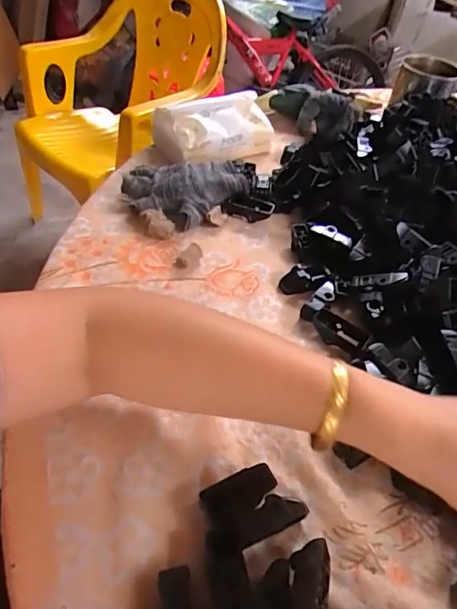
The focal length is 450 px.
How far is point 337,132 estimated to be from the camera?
62.0 centimetres

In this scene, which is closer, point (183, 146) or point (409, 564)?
point (409, 564)

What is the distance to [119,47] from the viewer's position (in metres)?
1.788

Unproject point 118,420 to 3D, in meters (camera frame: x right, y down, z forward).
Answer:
(-0.081, 0.086, 0.335)

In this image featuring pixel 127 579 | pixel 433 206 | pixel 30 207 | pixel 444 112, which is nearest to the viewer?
pixel 127 579

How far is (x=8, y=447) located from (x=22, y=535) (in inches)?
2.38

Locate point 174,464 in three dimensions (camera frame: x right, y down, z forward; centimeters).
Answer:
(-3.7, 11.1, 31.5)

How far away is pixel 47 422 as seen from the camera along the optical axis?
0.329 m

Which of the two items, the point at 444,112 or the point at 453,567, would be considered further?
the point at 444,112

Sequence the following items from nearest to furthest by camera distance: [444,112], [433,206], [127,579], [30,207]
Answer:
[127,579] → [433,206] → [444,112] → [30,207]

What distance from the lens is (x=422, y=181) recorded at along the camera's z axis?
48.5 cm

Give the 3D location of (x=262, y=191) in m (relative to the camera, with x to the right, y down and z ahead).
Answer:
(0.041, -0.135, 0.543)

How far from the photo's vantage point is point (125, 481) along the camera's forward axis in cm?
30.4

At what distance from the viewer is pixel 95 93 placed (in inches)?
80.58

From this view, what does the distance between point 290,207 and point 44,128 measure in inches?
39.14

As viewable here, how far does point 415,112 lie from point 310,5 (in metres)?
2.057

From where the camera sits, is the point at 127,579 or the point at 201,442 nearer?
the point at 127,579

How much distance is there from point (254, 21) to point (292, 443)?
6.575 ft

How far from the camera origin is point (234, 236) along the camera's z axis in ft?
1.612

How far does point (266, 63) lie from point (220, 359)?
6.540ft

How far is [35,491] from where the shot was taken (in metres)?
0.296

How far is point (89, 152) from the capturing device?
1217mm

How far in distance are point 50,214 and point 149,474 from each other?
1.526 m
